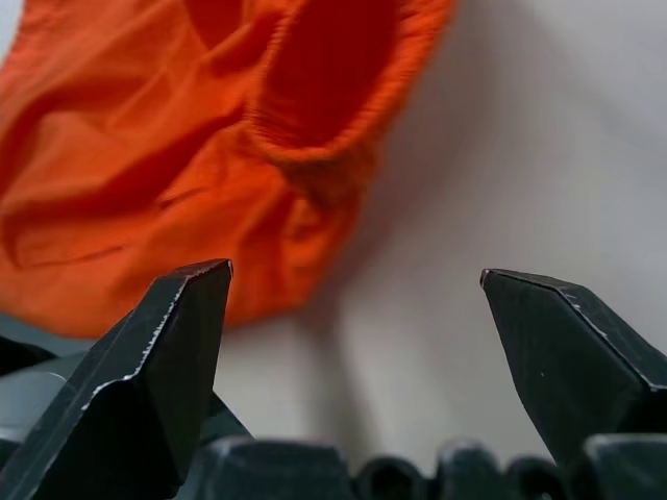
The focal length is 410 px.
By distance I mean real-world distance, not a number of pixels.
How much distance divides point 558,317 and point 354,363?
0.247 ft

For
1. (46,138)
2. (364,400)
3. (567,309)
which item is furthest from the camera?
(46,138)

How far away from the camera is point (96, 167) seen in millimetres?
175

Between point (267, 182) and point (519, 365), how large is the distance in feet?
0.32

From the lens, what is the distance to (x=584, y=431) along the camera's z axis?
6.6 cm

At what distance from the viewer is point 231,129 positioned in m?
0.16

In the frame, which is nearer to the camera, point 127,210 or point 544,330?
point 544,330

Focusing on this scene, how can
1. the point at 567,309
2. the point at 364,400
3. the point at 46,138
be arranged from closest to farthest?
the point at 567,309 → the point at 364,400 → the point at 46,138

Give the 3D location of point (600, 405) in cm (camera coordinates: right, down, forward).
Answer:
(4.2, 2.4, 6.3)

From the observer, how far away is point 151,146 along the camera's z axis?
0.555ft

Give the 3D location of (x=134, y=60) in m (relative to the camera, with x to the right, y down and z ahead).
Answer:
(-0.094, -0.091, 0.197)

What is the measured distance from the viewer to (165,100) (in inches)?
7.20

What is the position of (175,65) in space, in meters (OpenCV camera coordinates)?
(-0.072, -0.085, 0.190)

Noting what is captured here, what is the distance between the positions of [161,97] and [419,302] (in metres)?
0.15

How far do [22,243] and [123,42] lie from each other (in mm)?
107

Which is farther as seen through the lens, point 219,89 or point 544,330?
point 219,89

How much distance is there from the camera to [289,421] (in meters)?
0.14

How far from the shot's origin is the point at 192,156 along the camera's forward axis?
0.540 feet

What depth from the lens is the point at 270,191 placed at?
142 millimetres

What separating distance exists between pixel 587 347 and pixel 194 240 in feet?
0.40

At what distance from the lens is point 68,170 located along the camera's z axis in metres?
0.18

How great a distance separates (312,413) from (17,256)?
0.15 metres

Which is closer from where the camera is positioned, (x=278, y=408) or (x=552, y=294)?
(x=552, y=294)
